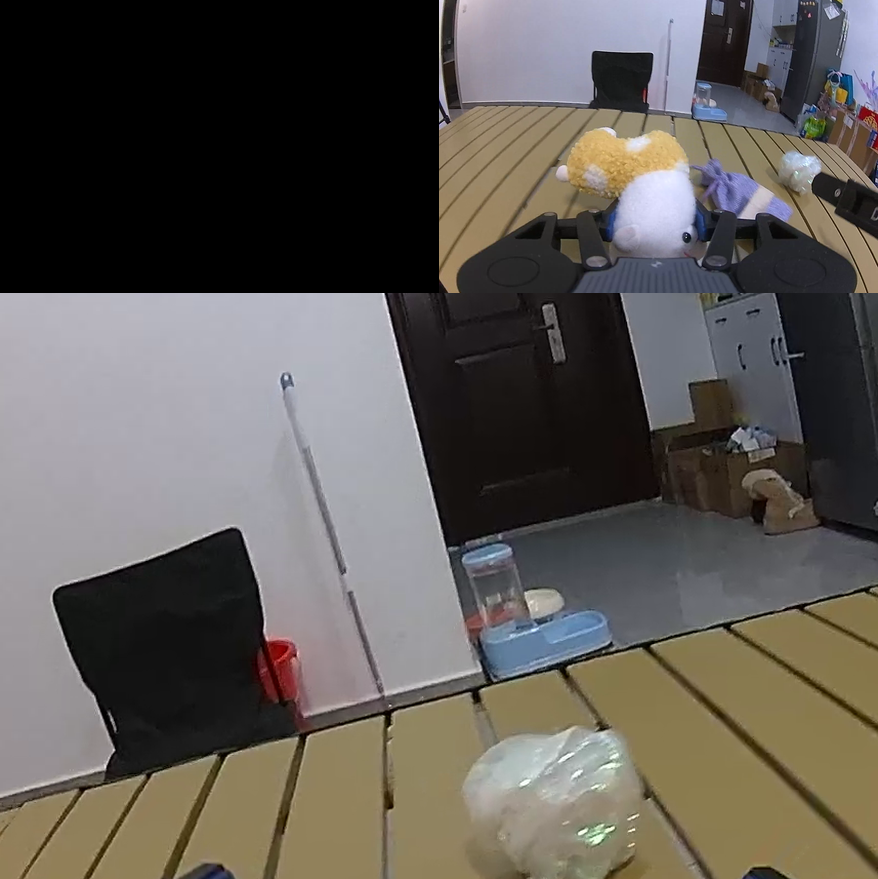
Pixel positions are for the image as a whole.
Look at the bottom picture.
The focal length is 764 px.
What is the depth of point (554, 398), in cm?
376.2
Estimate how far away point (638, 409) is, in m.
3.817
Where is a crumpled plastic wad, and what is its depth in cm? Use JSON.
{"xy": [556, 810], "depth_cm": 25.8}
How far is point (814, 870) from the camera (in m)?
0.255
